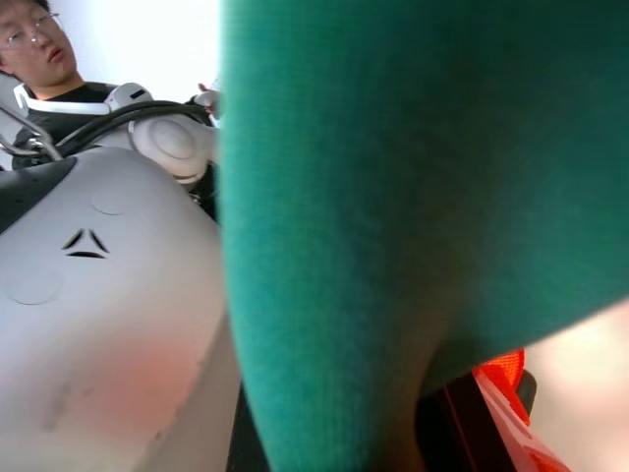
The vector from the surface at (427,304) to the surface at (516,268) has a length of 1.7 centimetres.
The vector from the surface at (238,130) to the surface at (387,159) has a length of 2.2 centimetres.
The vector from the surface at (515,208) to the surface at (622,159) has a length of 1.9 centimetres.
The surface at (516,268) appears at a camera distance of 6.5 centimetres.
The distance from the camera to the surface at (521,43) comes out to 5.4 centimetres.
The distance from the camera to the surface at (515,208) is 6.1 centimetres.
